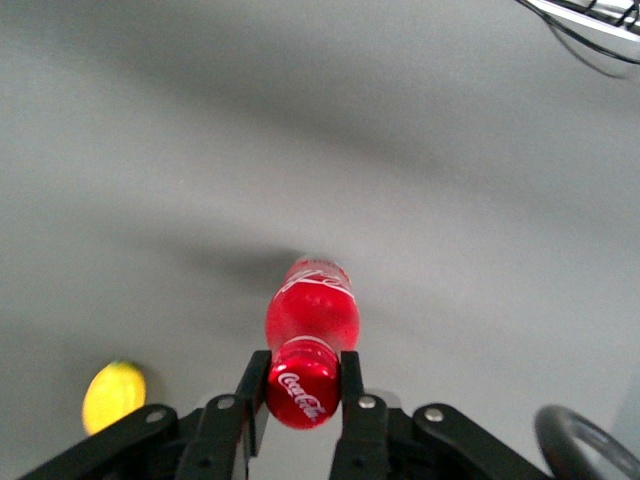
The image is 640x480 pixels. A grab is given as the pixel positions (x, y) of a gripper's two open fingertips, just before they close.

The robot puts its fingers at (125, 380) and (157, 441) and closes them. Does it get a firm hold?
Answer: No

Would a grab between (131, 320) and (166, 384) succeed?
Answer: No

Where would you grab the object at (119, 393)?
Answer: [[101, 348], [134, 416]]

